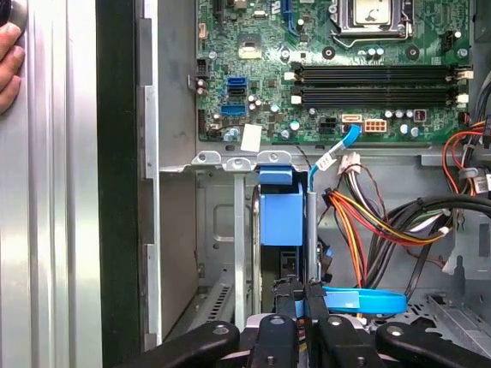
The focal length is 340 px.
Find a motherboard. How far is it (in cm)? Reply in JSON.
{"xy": [317, 47], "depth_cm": 30.7}
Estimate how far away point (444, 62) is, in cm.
30.2
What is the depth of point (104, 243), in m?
0.16
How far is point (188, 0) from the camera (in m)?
0.29
